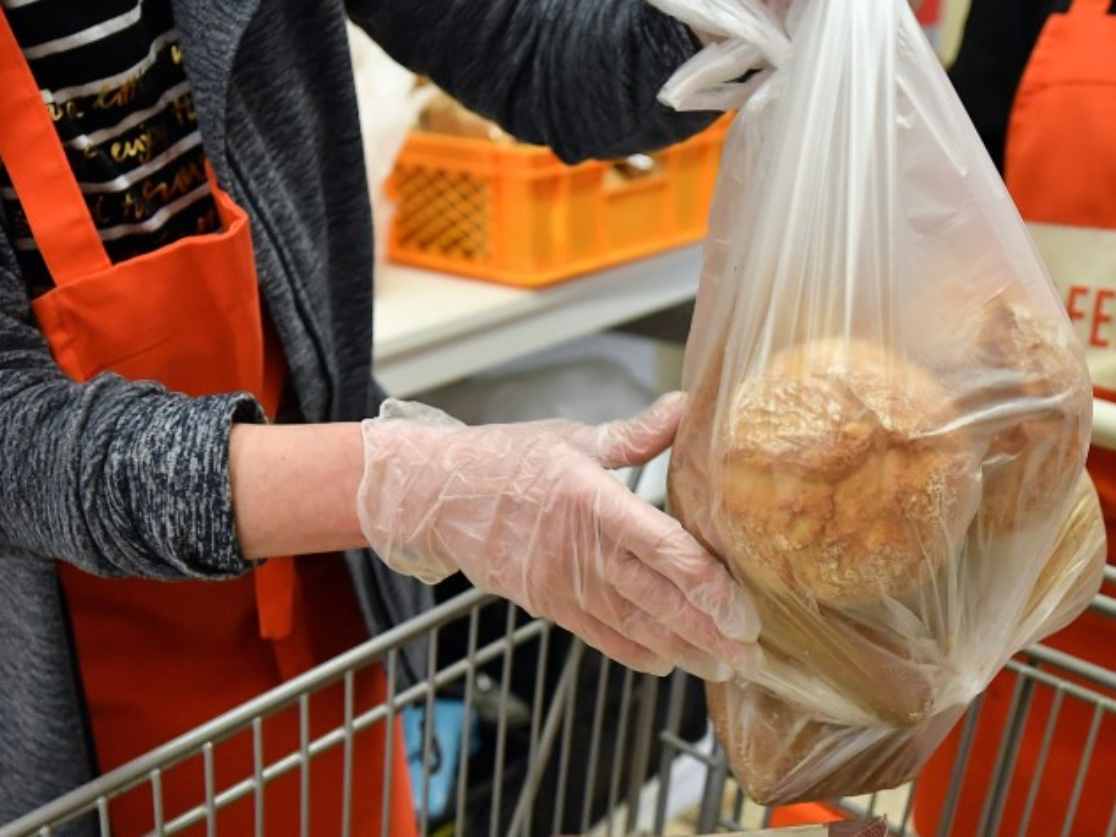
Comparing the orange plastic crate seen at 544,209 with the white plastic bag seen at 860,364, the nearer to the camera is the white plastic bag.
Edge to edge, the transparent plastic glove seen at 553,530 spans 0.114m.
